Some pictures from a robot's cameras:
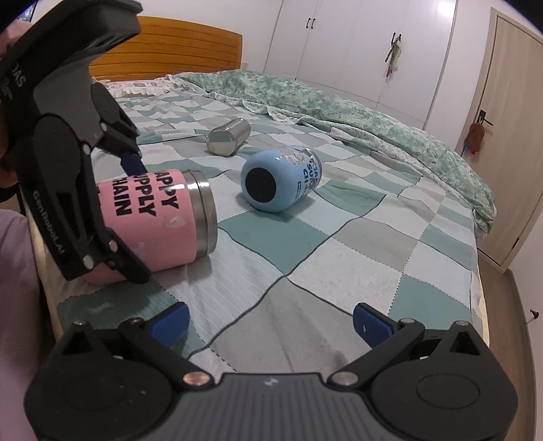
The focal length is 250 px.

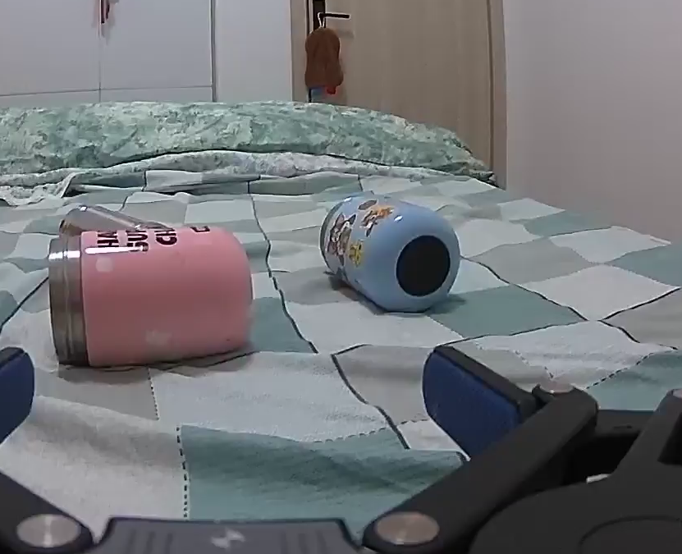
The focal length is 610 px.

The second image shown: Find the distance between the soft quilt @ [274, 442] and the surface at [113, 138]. I get 980 mm.
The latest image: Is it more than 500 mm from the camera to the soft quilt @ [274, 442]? nope
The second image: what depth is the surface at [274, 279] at The depth is 520 mm.
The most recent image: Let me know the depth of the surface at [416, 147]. Roughly 1221 mm.
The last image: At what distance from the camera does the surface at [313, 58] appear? Approximately 2238 mm.
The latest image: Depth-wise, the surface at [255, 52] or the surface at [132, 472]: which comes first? The surface at [132, 472] is closer to the camera.
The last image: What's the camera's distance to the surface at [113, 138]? Around 1068 mm.
